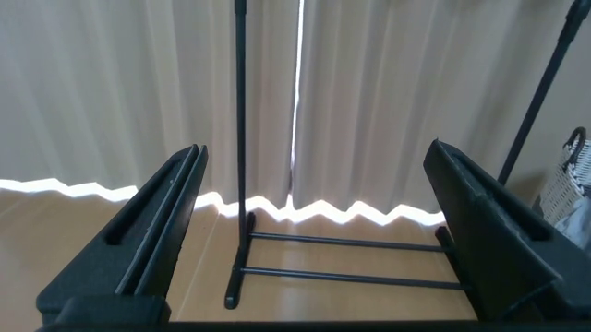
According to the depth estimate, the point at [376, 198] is 119 centimeters from the camera.
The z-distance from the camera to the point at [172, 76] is 100 centimeters.
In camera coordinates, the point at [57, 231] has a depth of 109 centimeters.
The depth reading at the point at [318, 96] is 101 centimeters.
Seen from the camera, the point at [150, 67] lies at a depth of 103 centimeters.
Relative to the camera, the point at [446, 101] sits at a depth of 100 centimeters.
